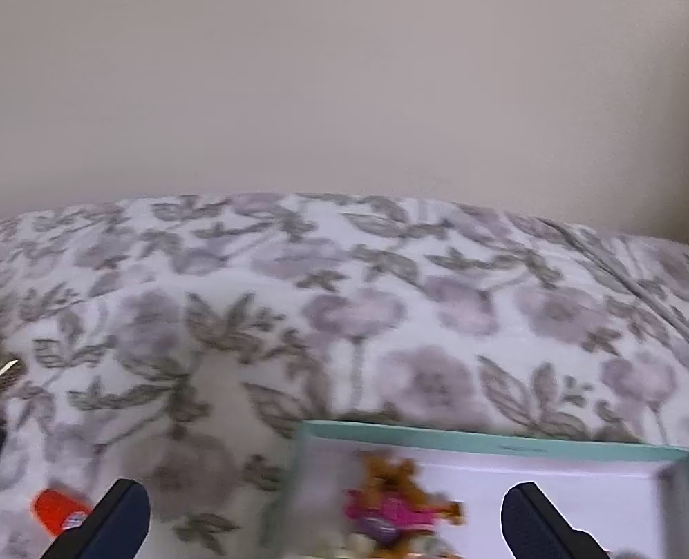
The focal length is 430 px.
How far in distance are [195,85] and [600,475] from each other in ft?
1.530

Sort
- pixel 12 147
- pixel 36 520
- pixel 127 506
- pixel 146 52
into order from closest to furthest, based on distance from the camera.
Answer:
1. pixel 127 506
2. pixel 36 520
3. pixel 146 52
4. pixel 12 147

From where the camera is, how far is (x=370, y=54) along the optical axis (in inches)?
13.55

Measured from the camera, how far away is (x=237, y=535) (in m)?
0.186

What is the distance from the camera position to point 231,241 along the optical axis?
372mm

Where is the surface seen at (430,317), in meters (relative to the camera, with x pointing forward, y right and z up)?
(0.292, 0.060, -0.025)

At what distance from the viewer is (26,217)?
48.6cm

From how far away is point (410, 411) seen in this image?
0.238m

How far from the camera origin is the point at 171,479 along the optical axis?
8.25 inches

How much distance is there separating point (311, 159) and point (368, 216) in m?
0.088

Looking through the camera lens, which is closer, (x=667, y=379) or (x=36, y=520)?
(x=36, y=520)

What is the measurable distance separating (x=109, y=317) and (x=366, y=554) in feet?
0.899

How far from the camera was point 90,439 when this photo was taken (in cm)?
23.0

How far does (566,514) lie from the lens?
18.0cm

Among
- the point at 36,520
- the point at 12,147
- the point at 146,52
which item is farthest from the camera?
the point at 12,147

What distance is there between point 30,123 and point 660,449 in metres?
0.707

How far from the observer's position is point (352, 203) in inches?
15.95

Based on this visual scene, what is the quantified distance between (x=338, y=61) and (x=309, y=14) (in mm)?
53

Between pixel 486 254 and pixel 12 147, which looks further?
pixel 12 147

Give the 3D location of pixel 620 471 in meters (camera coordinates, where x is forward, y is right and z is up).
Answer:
(0.191, 0.164, -0.102)

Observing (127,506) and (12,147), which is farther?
(12,147)

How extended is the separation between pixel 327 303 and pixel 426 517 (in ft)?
0.566

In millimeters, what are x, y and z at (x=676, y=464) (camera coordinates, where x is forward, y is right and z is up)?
(179, 202, -97)
